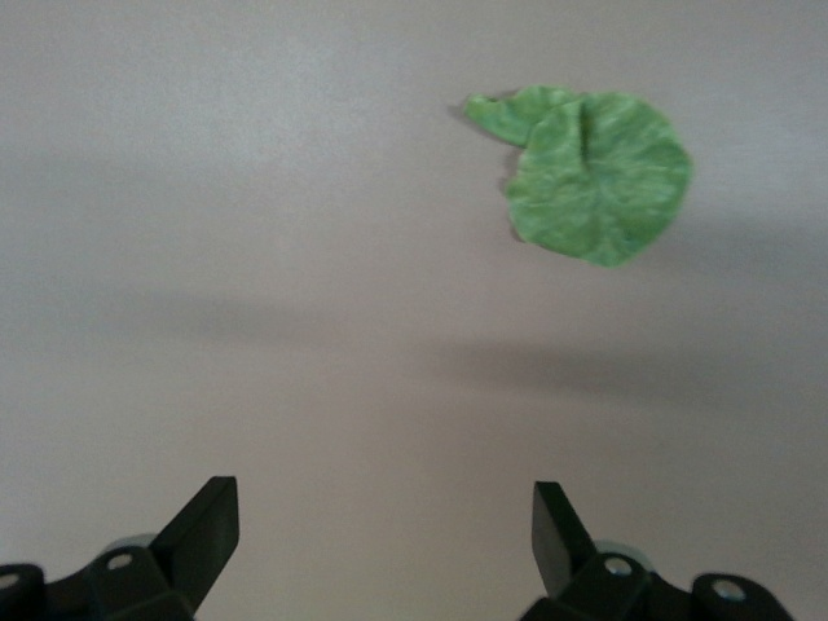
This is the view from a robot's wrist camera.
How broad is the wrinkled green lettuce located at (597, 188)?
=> about 10.7 centimetres
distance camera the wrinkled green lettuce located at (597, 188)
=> about 32.0 centimetres
